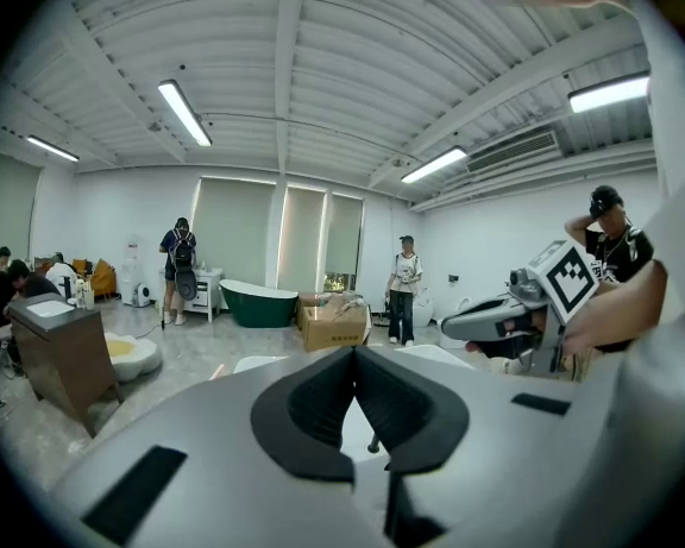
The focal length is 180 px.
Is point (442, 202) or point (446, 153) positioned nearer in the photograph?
point (446, 153)

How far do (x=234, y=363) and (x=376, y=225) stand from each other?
3665 millimetres

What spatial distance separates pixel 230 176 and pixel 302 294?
2.74 meters

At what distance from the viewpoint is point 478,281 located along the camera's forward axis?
8.977 feet

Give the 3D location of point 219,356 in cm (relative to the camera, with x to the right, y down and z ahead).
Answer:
(-150.3, 100.8, 189.1)

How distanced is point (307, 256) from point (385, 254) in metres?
1.79

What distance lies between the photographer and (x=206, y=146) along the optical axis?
2319 mm

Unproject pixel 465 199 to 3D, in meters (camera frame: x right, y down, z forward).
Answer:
(2.389, -1.452, 2.885)

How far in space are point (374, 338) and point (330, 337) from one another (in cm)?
94.3

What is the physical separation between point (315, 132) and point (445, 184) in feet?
8.78

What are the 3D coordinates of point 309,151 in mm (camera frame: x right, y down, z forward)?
(-581, -2068, 2663)

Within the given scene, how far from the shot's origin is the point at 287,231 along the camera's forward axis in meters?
3.54

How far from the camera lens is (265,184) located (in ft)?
10.76

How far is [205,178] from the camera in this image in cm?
287.4

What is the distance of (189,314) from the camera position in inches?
108.67

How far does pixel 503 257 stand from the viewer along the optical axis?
227.8 cm

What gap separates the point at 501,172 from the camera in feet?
5.88

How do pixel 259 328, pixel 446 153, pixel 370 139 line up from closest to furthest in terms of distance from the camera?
pixel 446 153
pixel 370 139
pixel 259 328

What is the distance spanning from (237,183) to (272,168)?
0.84 meters

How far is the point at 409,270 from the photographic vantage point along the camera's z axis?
2.57 meters

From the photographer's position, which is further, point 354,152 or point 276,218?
point 276,218

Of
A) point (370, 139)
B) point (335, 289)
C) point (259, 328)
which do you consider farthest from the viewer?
point (335, 289)

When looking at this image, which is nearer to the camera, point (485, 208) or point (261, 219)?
point (485, 208)
